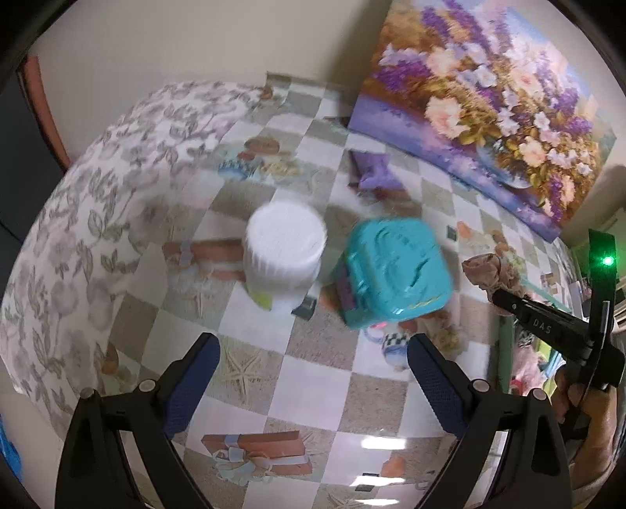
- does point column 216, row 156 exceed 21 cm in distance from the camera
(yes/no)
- yes
